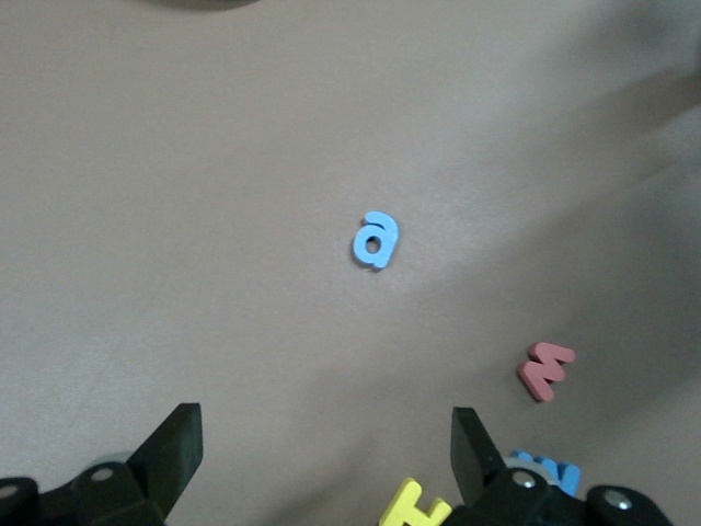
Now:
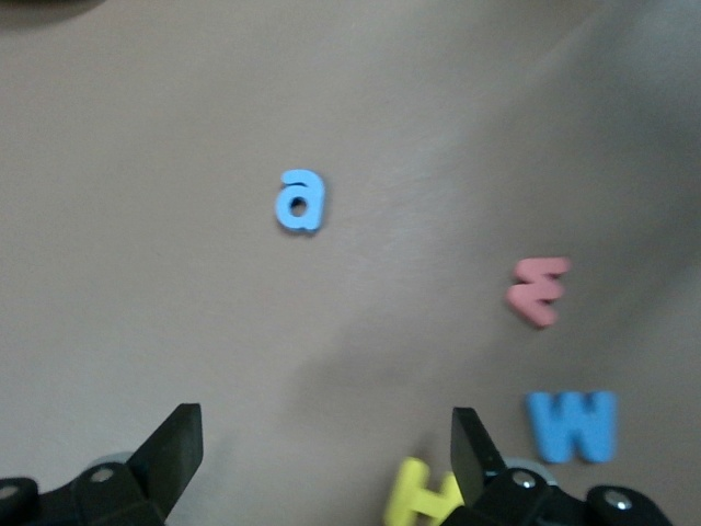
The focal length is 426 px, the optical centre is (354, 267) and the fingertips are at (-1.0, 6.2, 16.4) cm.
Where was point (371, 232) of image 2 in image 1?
[426, 283]
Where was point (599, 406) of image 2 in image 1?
[567, 477]
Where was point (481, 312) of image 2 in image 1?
[495, 375]
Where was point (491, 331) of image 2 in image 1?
[498, 392]
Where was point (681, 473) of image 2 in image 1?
out of view
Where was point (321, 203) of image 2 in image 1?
[392, 247]
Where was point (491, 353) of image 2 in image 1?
[494, 410]
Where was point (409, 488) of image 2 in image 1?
[405, 504]
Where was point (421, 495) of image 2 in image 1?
[414, 513]
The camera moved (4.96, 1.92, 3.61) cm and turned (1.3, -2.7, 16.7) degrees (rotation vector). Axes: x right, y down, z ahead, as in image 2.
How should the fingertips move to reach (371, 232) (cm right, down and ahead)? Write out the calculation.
Match in image 1: (426, 283)
Lens distortion: small
With the camera's turn undone = (426, 283) rotated by (-1.3, 2.7, -16.7) degrees = (450, 268)
Disparity in x = 450 − 371 = 79 px
Pixels from centre = 450 − 354 = 96 px
Depth = (focal length × move right − pixels from centre × move ahead) ÷ disparity = (426 × 4.96 − 96 × 3.61) ÷ 79 = (2112.96 − 346.56) ÷ 79 = 1766.4 ÷ 79 = 22.4 cm
Right of the camera = (x − centre x) × depth ÷ focal length = (371 − 354) × 22.4 ÷ 426 = 0.9 cm
Down from the camera = (y − centre y) × depth ÷ focal length = (232 − 267) × 22.4 ÷ 426 = -1.8 cm
From the fingertips = (right, down, depth) − fingertips = (0.9, -1.8, 22.4) − (-1.0, 6.2, 16.4) = (1.9, -8.0, 6.0) cm
Between the fingers? no
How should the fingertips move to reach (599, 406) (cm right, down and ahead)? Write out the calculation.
Match in image 1: (567, 477)
Lens distortion: small
With the camera's turn undone = (567, 477) rotated by (-1.3, 2.7, -16.7) degrees = (650, 419)
Disparity in x = 650 − 599 = 51 px
Pixels from centre = 650 − 354 = 296 px
Depth = (focal length × move right − pixels from centre × move ahead) ÷ disparity = (426 × 4.96 − 296 × 3.61) ÷ 51 = (2112.96 − 1068.56) ÷ 51 = 1044.4 ÷ 51 = 20.5 cm
Right of the camera ≈ 12.0 cm
Down from the camera ≈ 6.7 cm
From the fingertips = (right, down, depth) − fingertips = (12.0, 6.7, 20.5) − (-1.0, 6.2, 16.4) = (13.0, 0.5, 4.1) cm
Between the fingers? no
